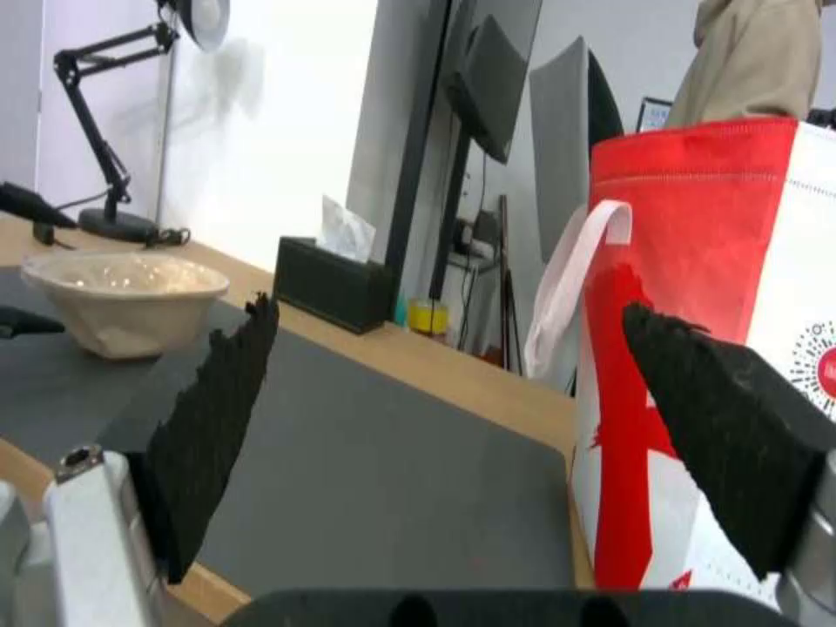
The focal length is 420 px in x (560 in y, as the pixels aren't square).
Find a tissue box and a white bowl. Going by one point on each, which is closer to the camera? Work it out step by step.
Tissue box: at (347, 293), depth ≈ 86.7 cm
White bowl: at (129, 306), depth ≈ 45.6 cm
Depths: 45.6 < 86.7
Closer to the camera: white bowl
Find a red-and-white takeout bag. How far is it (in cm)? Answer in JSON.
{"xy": [706, 225], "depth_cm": 24.8}
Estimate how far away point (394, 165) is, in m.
1.14
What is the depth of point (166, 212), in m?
1.11
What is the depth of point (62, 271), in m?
0.47
